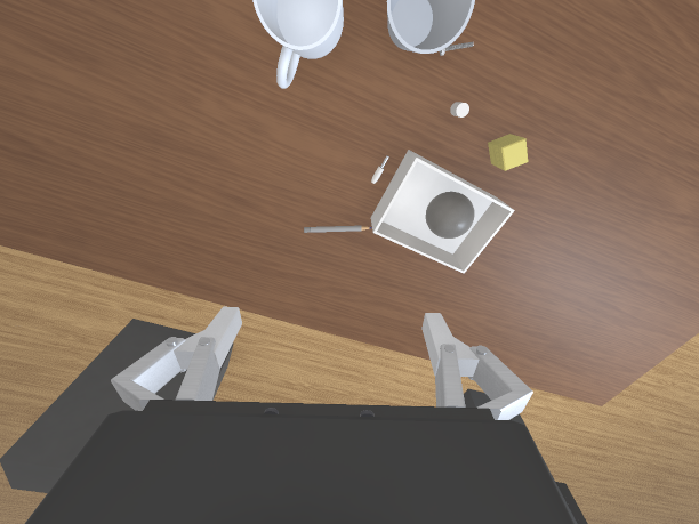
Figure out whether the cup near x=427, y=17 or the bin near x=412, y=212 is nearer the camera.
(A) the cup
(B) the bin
(A) the cup
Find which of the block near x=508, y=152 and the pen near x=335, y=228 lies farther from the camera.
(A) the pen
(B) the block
(A) the pen
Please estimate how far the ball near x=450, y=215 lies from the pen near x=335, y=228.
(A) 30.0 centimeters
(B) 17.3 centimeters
(B) 17.3 centimeters
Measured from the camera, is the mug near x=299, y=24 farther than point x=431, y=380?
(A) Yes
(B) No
(B) No
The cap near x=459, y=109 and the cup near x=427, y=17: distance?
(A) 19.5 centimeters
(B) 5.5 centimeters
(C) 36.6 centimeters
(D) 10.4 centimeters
(D) 10.4 centimeters
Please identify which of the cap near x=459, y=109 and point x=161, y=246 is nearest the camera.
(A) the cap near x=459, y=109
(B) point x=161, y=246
(A) the cap near x=459, y=109
